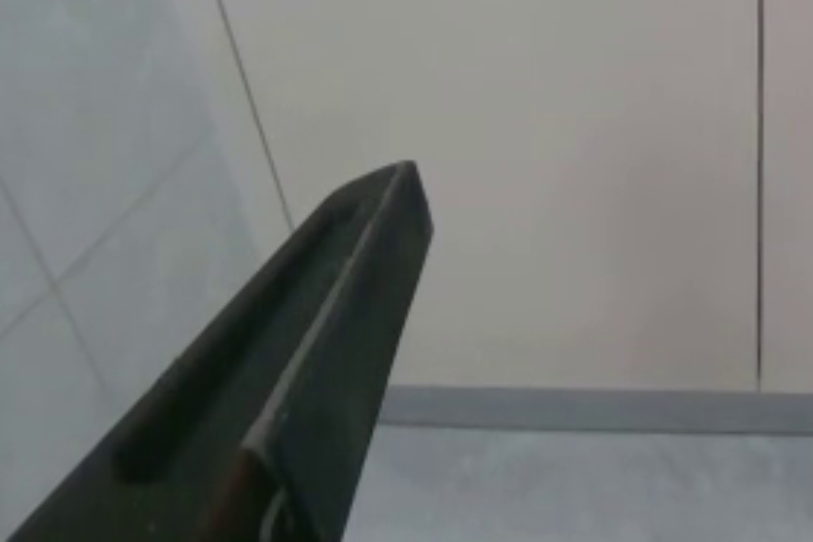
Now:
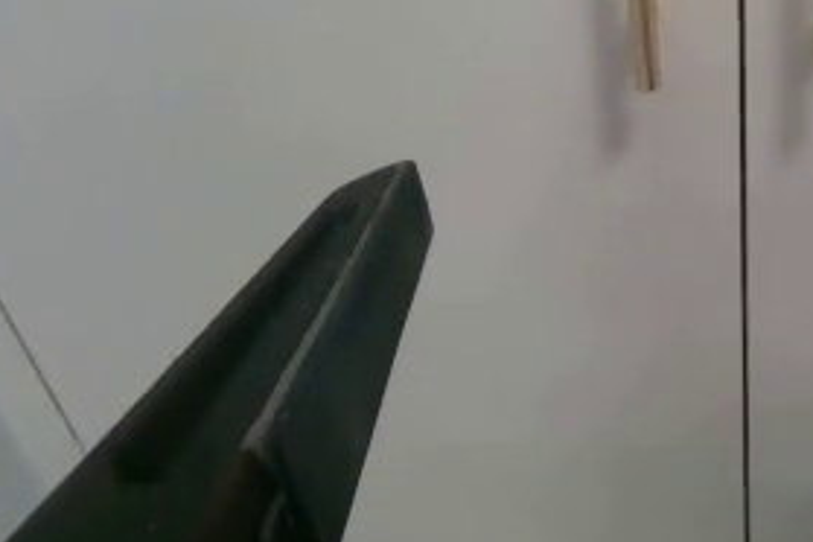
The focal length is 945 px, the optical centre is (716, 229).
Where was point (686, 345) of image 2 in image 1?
[718, 119]
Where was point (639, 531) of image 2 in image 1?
[679, 282]
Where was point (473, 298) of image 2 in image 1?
[574, 79]
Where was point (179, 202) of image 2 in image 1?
[383, 2]
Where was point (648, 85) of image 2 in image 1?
out of view
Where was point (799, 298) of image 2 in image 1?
[797, 82]
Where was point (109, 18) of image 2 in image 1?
out of view
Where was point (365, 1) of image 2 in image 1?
out of view
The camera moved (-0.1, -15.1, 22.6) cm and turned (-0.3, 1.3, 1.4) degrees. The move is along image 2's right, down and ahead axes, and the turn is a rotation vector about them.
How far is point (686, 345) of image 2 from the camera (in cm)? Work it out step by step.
In image 1: (718, 119)
Lens distortion: small
Without the rotation = (718, 119) rotated by (0.3, -1.3, -1.4) degrees = (694, 114)
Parallax in y = 114 - 345 = -231 px
Pixels from centre = 114 - 229 = -115 px
Depth = (focal length * move down - pixels from centre * move ahead) / parallax = (945 * (-15.1) - (-115) * 22.6) / (-231) = (-14269.5 - (-2599)) / (-231) = -11670.5 / (-231) = 50.5 cm
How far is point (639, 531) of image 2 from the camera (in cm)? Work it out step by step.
In image 1: (679, 282)
Lens distortion: small
Without the rotation = (679, 282) rotated by (0.3, -1.3, -1.4) degrees = (659, 278)
Parallax in y = 278 - 531 = -253 px
Pixels from centre = 278 - 229 = 49 px
Depth = (focal length * move down - pixels from centre * move ahead) / parallax = (945 * (-15.1) - 49 * 22.6) / (-253) = (-14269.5 - 1107.4) / (-253) = -15376.9 / (-253) = 60.8 cm
